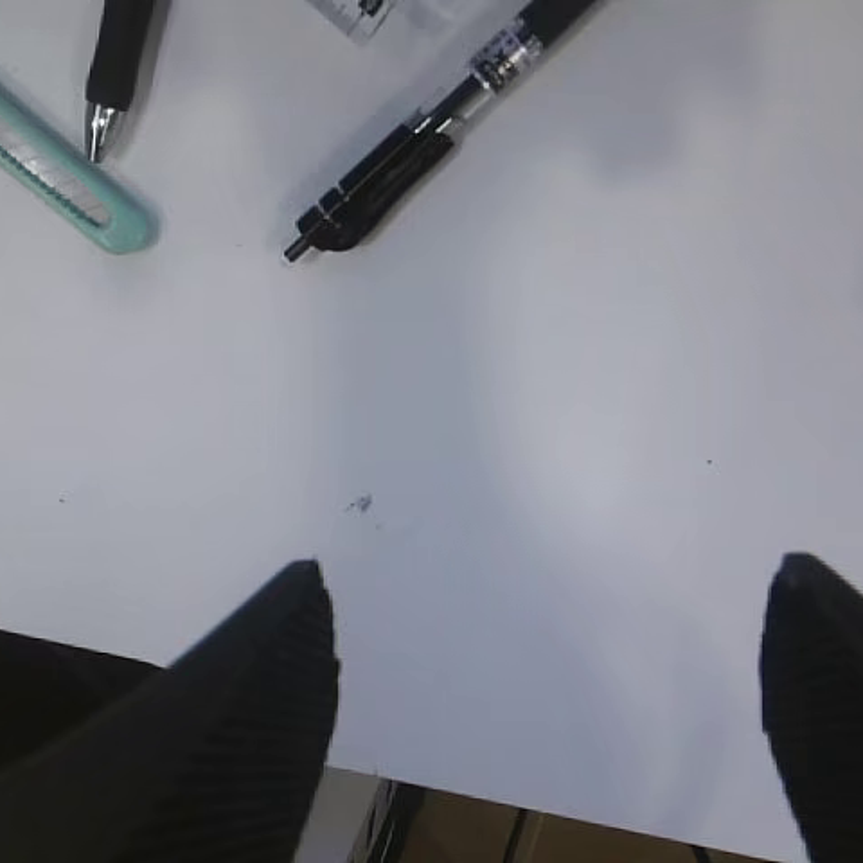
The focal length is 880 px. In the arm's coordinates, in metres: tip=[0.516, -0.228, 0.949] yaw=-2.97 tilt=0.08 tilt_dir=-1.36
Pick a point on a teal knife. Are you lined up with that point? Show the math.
Teal knife: at (63, 180)
Going straight down, the gripper lands at: (535, 305)
Offset right in the picture ~ -0.133 m
Offset up in the picture ~ 0.036 m
Picture right, in the arm's axes = (cos(yaw), sin(yaw)) = (cos(-2.97), sin(-2.97)) = (-0.985, -0.171)
Picture up, in the arm's axes = (-sin(yaw), cos(yaw)) = (0.171, -0.985)
Move = offset right * picture right + offset up * picture up = -0.133 * (-0.985, -0.171) + 0.036 * (0.171, -0.985) = (0.137, -0.013) m
Target = tip + move = (0.516, -0.228) + (0.137, -0.013) = (0.653, -0.241) m
Distance to move = sqrt(0.137**2 + (-0.013)**2) = 0.138 m
Lined up (within 0.02 m)? 0.138 >= 0.02, so no
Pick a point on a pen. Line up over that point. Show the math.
Pen: at (443, 126)
Going straight down, the gripper lands at: (535, 305)
Offset right in the picture ~ -0.026 m
Offset up in the picture ~ 0.052 m
Picture right, in the arm's axes = (cos(yaw), sin(yaw)) = (cos(-2.97), sin(-2.97)) = (-0.985, -0.171)
Picture up, in the arm's axes = (-sin(yaw), cos(yaw)) = (0.171, -0.985)
Move = offset right * picture right + offset up * picture up = -0.026 * (-0.985, -0.171) + 0.052 * (0.171, -0.985) = (0.035, -0.047) m
Target = tip + move = (0.516, -0.228) + (0.035, -0.047) = (0.551, -0.275) m
Distance to move = sqrt(0.035**2 + (-0.047)**2) = 0.059 m
Already lined up (within 0.02 m)? 0.059 >= 0.02, so no
